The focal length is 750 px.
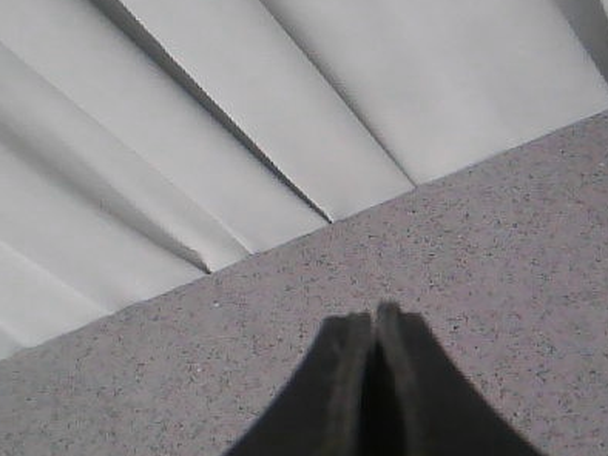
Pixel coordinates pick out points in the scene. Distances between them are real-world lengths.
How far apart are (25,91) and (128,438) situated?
0.309 m

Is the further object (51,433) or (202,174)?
(51,433)

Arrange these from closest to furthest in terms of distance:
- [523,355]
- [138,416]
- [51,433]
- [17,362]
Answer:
[523,355] < [138,416] < [51,433] < [17,362]

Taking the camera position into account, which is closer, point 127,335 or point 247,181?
point 247,181

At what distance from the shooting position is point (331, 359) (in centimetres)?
10.4

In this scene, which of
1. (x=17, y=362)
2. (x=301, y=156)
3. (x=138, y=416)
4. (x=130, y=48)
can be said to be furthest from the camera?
(x=17, y=362)

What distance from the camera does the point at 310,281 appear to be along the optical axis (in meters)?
0.688

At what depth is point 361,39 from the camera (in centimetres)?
58.6

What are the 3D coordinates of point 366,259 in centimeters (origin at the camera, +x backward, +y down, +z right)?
(-66.7, 2.8, 5.5)

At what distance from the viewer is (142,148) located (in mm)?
625

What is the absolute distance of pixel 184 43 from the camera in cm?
54.3

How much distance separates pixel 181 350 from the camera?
2.373 ft

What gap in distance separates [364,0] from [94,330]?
1.495 feet

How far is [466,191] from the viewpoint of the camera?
0.652 metres

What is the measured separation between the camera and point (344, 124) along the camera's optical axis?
617mm

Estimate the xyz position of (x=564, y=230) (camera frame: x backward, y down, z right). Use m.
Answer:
(-0.575, 0.002, 0.202)

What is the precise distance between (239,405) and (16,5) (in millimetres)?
351

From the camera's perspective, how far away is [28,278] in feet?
2.507

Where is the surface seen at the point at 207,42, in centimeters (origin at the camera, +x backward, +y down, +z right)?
(-54.4, -13.3, -6.9)

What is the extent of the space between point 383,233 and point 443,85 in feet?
0.476

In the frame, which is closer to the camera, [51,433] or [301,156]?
[301,156]

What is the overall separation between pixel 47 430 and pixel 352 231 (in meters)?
0.348

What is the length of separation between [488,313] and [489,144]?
16.6 cm
